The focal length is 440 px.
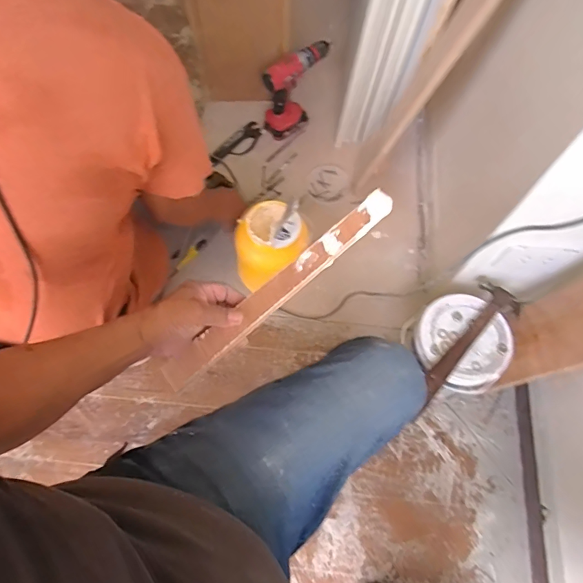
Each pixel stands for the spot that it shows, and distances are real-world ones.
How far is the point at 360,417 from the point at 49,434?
769mm

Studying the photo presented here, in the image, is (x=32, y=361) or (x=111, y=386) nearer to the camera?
(x=32, y=361)

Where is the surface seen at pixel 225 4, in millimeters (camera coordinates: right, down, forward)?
(-159, -693, 1056)

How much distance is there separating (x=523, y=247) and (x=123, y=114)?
66.9 centimetres

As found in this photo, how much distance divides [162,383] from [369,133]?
81.4cm

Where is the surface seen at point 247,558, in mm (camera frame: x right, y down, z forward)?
(-36, 218, 358)

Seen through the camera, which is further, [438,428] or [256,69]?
[256,69]

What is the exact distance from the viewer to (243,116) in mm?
1239

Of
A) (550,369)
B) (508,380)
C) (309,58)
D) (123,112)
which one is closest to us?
(123,112)

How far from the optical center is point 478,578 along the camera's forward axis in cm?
86.8

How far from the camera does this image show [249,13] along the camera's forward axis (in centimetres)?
107.6

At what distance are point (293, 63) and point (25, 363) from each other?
0.949 m

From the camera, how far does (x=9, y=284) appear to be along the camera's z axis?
22.81 inches

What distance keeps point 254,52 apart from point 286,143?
24.4 cm

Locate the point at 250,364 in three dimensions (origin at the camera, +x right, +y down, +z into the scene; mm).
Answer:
(-96, 171, 1023)

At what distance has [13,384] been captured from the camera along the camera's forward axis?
435mm

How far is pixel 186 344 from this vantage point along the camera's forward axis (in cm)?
55.2

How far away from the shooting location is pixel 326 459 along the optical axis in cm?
49.7

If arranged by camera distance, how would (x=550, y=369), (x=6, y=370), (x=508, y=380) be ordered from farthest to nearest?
(x=508, y=380), (x=550, y=369), (x=6, y=370)

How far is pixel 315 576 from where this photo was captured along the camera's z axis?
0.867 metres

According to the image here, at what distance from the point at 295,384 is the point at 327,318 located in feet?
1.699

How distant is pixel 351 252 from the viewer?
1.139 metres

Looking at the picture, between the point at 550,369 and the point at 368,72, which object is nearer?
the point at 550,369
